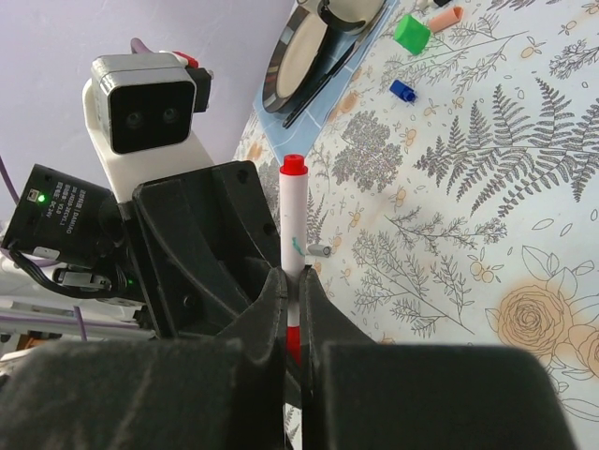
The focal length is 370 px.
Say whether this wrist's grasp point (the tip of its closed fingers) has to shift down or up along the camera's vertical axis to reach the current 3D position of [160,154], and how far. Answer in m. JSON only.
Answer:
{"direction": "up", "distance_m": 0.058}

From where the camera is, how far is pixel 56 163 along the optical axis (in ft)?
2.473

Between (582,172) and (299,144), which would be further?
(299,144)

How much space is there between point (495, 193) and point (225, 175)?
0.607 feet

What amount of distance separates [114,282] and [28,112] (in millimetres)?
636

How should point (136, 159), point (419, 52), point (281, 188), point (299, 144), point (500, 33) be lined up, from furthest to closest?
point (299, 144)
point (419, 52)
point (500, 33)
point (136, 159)
point (281, 188)

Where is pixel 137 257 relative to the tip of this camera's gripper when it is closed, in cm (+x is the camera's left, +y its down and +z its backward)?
(8.1, -0.5, -3.6)

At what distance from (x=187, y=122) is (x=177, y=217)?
54 millimetres

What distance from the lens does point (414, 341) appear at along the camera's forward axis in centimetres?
27.6

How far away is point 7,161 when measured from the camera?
72.1 centimetres

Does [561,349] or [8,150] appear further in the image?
[8,150]

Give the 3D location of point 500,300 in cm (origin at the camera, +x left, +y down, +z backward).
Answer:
(-12.6, 4.5, -22.9)

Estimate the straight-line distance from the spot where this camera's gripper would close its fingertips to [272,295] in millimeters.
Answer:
40

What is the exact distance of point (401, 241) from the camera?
31.6 centimetres

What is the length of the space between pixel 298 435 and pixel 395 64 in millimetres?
398

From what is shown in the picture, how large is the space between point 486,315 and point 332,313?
0.180 meters

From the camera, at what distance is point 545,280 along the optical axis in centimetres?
21.0

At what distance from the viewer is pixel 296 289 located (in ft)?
0.383

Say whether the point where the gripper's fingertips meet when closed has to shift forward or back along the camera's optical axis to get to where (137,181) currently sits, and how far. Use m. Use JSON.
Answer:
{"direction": "forward", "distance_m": 0.031}

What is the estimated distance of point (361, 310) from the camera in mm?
335

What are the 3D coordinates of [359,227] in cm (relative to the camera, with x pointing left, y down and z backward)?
(-6.0, -0.2, -37.2)

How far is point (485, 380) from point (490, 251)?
0.783 ft

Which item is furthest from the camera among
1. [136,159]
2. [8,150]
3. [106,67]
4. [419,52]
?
[8,150]

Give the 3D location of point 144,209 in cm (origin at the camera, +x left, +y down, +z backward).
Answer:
(7.0, -0.9, -16.4)

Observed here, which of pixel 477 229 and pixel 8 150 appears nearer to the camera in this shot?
pixel 477 229

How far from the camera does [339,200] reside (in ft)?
1.370

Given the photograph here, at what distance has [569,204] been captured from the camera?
0.210 metres
